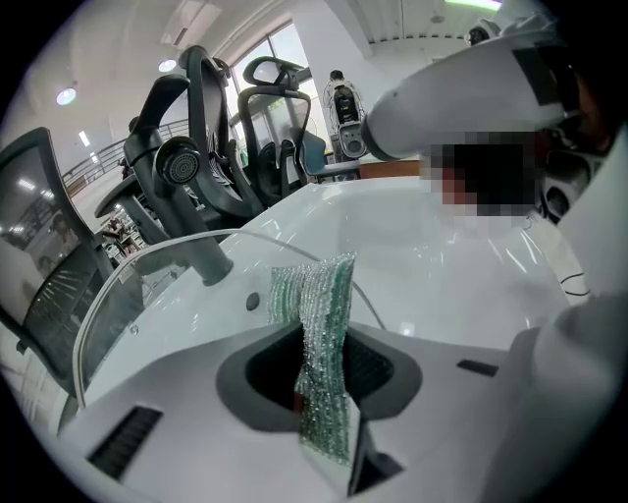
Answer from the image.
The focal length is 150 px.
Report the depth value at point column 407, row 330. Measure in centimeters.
16.2 cm.
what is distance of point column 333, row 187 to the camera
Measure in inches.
13.5 in.
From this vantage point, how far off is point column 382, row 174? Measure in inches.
30.7 in.
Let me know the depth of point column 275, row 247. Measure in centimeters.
18.5 cm.
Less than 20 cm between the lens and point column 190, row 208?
Yes.
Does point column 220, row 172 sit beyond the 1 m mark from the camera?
No.
